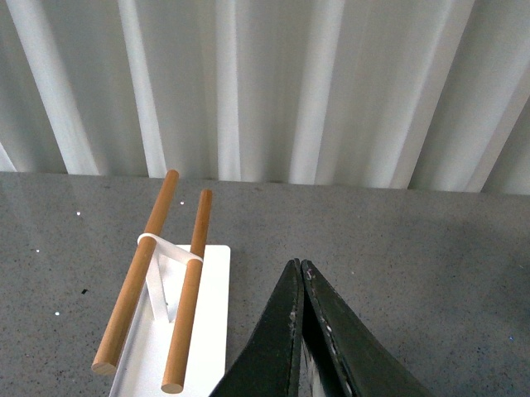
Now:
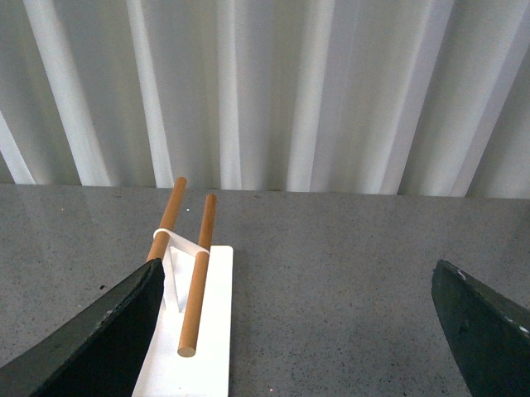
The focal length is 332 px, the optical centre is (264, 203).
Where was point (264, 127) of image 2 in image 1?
[266, 114]
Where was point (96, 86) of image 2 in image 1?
[80, 65]
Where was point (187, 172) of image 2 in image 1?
[182, 162]
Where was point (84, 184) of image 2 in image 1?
[70, 172]
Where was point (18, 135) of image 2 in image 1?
out of view
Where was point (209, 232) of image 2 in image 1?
[203, 233]
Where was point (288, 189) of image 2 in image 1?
[291, 181]
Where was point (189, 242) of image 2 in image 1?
[179, 248]
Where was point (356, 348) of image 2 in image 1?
hidden
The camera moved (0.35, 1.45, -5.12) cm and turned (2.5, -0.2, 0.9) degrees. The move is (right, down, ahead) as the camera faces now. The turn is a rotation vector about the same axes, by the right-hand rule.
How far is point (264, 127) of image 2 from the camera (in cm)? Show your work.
Same point in image 1: (266, 114)
Lens distortion: small
Without the rotation = (266, 114) rotated by (-2.5, 0.2, -0.9) degrees = (266, 129)
Disparity in x = 266 - 264 = 2 px, too small to triangulate
Depth by eye ~ 63.6 cm
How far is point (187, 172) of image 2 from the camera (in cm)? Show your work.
Same point in image 1: (182, 162)
Lens distortion: small
Without the rotation = (182, 162) rotated by (-2.5, 0.2, -0.9) degrees = (183, 178)
Disparity in y = 178 - 172 = 6 px, too small to triangulate
Depth by eye ~ 69.2 cm
